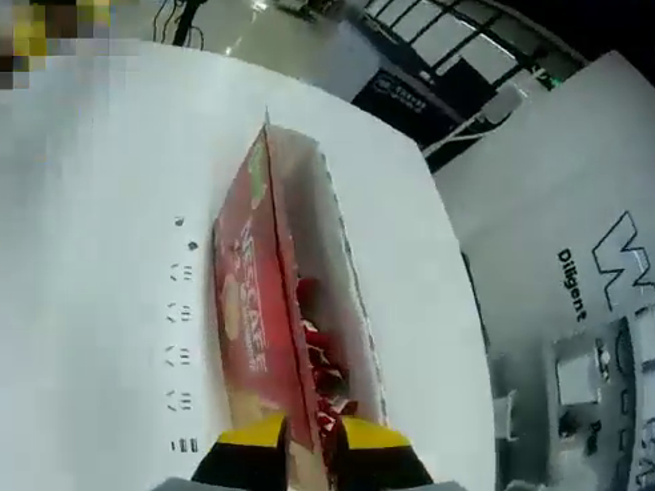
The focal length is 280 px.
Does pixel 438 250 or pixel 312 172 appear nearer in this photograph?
pixel 312 172

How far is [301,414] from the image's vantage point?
11.0cm

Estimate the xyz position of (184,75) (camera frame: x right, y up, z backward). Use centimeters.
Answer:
(-25.2, 32.8, -40.2)

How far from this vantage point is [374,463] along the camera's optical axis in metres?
0.065

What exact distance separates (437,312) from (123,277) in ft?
1.581

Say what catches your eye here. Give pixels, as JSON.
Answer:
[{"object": "pouches", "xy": [321, 354]}]

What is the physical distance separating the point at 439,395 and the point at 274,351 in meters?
0.374

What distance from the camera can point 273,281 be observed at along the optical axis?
0.495 feet

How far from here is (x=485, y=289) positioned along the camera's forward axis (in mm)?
2067

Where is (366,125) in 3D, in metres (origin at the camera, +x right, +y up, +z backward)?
(0.102, 0.309, -0.672)

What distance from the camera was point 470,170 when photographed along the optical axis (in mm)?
2201

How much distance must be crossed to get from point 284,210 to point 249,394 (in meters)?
0.126

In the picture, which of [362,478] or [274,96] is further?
[274,96]

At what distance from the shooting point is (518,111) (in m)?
1.752

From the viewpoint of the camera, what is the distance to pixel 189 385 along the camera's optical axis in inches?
8.22

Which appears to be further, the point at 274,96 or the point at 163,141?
the point at 274,96

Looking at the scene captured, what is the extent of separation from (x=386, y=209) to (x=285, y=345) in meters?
0.433

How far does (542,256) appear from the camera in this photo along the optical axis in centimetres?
168.9
